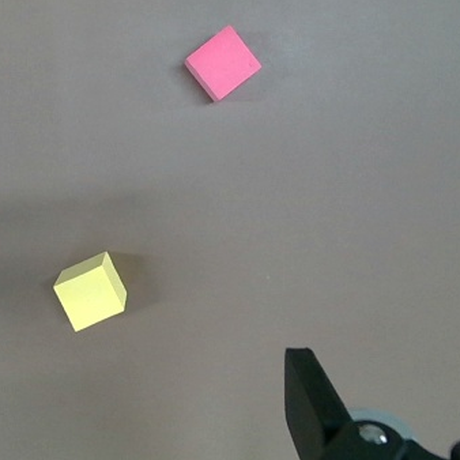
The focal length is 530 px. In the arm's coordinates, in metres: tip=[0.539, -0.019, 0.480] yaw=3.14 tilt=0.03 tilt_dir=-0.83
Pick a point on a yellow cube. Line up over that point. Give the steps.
Yellow cube: at (90, 291)
Where the gripper would land: (161, 181)
Gap right in the picture ~ -0.083 m
Gap up in the picture ~ -0.119 m
Picture right, in the arm's axes = (cos(yaw), sin(yaw)) = (cos(3.14), sin(3.14)) = (-1.000, 0.002)
Picture up, in the arm's axes = (-sin(yaw), cos(yaw)) = (-0.002, -1.000)
Move = gap right * picture right + gap up * picture up = -0.083 * (-1.000, 0.002) + (-0.119) * (-0.002, -1.000) = (0.083, 0.119) m
New position = tip + move = (0.539, -0.019) + (0.083, 0.119) = (0.622, 0.100) m
Length of the move = sqrt(0.083**2 + 0.119**2) = 0.145 m
Already lined up (within 0.02 m)? 0.145 >= 0.02, so no
